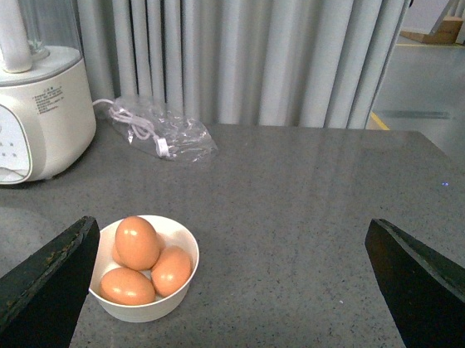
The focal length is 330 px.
The gripper's remaining advance to be level with the egg at 124,286 is 132 mm.
To line up with the egg at 124,286, the gripper must shift left.
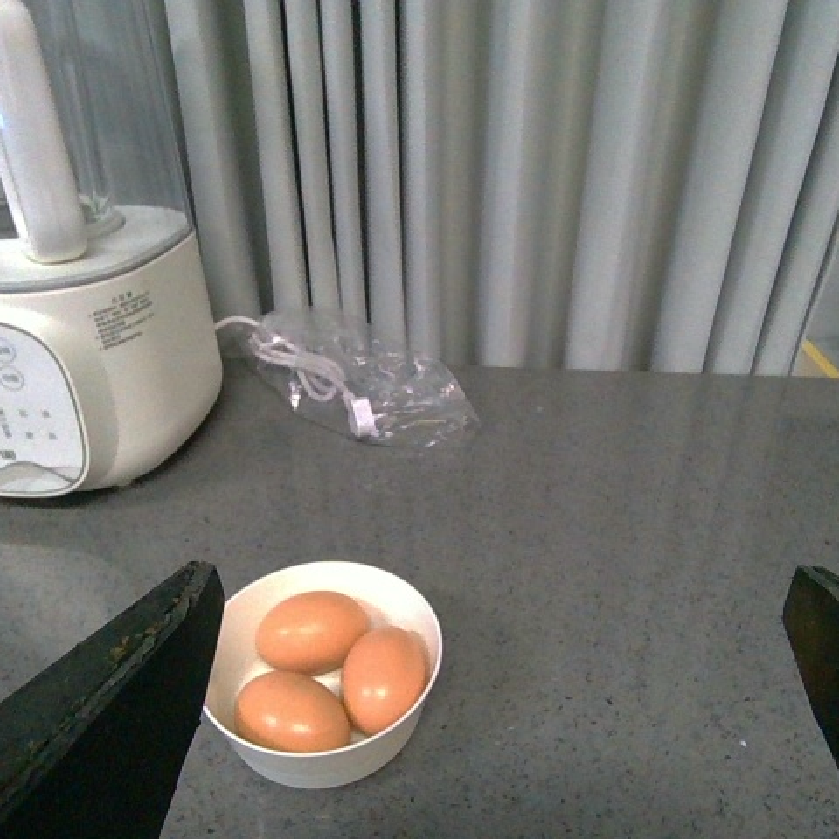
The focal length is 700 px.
The gripper's remaining advance to be level with the egg at 385,677 is 150 mm.
To line up with the egg at 385,677, the gripper must shift left.
